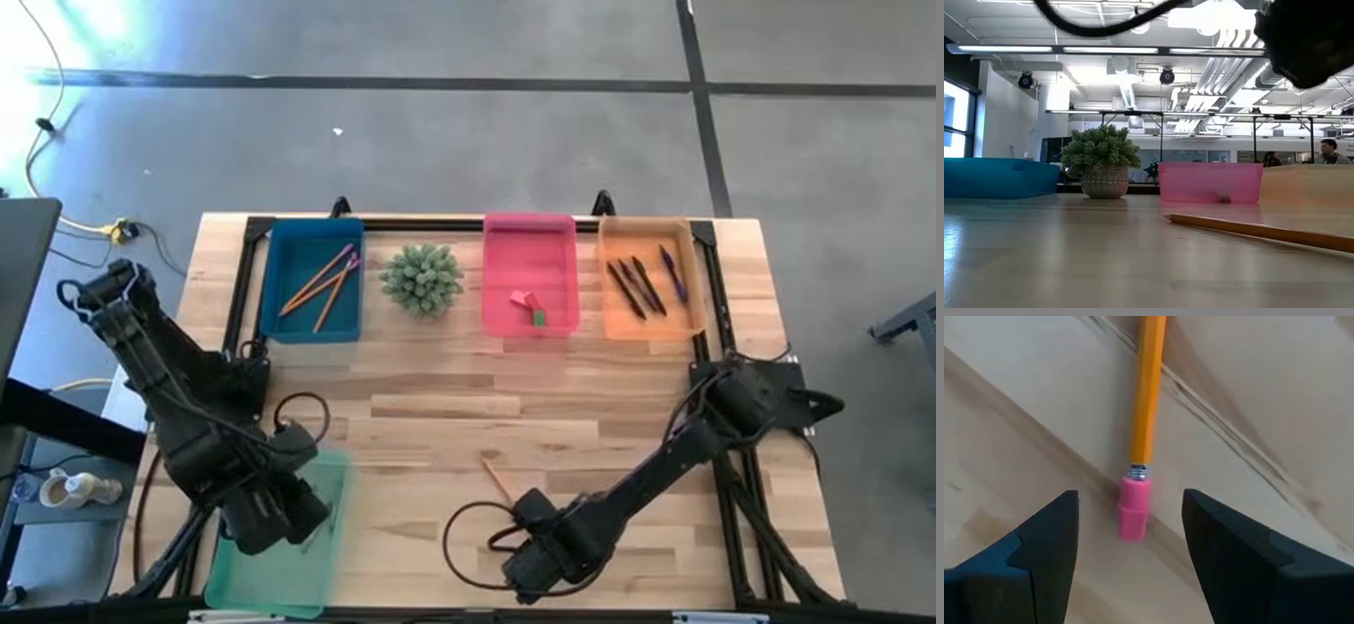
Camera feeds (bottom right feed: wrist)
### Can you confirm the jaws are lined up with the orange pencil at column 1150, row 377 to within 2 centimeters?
nope

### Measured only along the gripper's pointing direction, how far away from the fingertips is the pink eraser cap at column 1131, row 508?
around 0.6 centimeters

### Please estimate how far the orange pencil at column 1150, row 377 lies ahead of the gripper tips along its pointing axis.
around 1.1 centimeters

